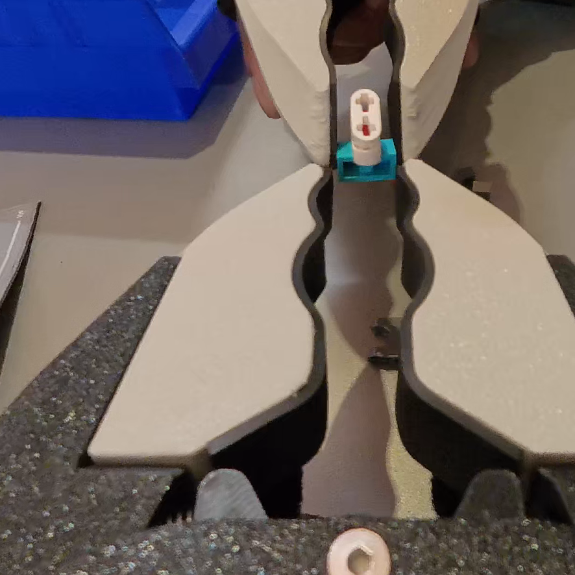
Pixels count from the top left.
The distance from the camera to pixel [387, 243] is 22.4 cm.
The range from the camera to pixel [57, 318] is 23.9 cm.
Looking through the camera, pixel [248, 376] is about 7.7 cm away.
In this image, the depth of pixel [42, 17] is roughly 25.7 cm.
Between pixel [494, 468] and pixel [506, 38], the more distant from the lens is pixel [506, 38].
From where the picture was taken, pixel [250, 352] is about 8.0 cm away.
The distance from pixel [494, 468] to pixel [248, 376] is 3.4 cm.
